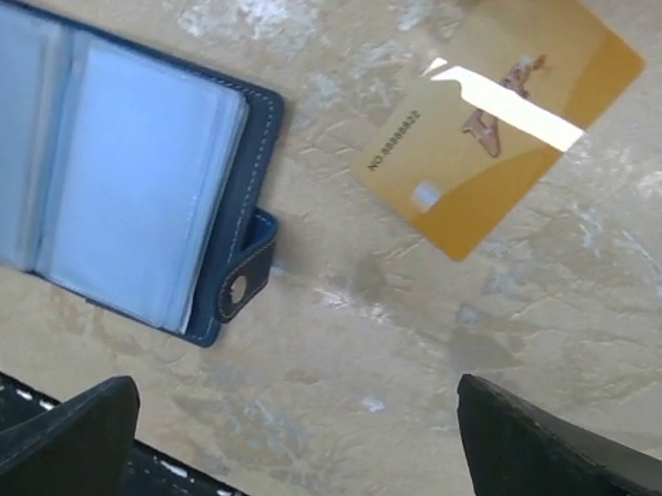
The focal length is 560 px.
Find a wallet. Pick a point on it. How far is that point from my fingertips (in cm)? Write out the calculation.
Where the fingertips would meet: pixel (295, 390), depth: about 14.9 cm
Wallet: pixel (80, 158), depth: about 20.8 cm
Ahead = object depth - fingertip depth = 20.8 - 14.9 = 5.9 cm
Right of the fingertips: about -8.1 cm
Down from the fingertips: about -8.0 cm
Distance = sqrt(ahead^2 + right^2 + down^2) = sqrt(5.9^2 + (-8.1)^2 + (-8.0)^2) = 12.8 cm
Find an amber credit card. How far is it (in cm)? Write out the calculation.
Position in the image: (530, 70)
Edges: (437, 58), (550, 165)
Apparent size = sqrt((550 - 437)^2 + (165 - 58)^2) = 156 px
True size: about 5.3 cm
Distance from the camera = focal length * true size / apparent size = 560 * 5.3 / 156 = 19.0 cm
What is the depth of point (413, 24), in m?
0.182
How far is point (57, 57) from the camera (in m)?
0.198
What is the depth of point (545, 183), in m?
0.191
